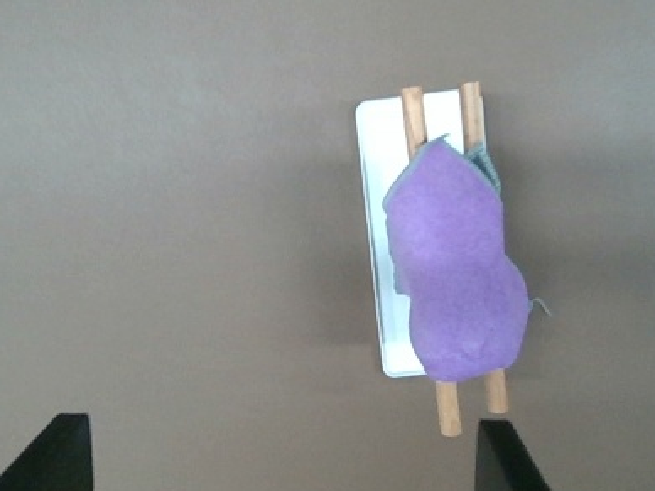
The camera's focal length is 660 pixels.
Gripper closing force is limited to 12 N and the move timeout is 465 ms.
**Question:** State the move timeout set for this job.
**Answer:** 465 ms

**Question:** Give me the direct distance from the towel at [458, 272] to the spot at pixel [135, 296]. I need it in cm. Answer in JSON.
**Answer:** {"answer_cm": 29.6}

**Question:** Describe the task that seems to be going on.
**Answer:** The gripper seems to be handling or arranging a cloth and two sticks on a white tray.

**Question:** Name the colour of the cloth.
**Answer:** Purple

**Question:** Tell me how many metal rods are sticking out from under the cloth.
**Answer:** The rods look wooden rather than metal, and there are two of them.

**Question:** please estimate depth for the spot at pixel [135, 296]
I need it in cm. Answer in JSON.
**Answer:** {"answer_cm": 58.5}

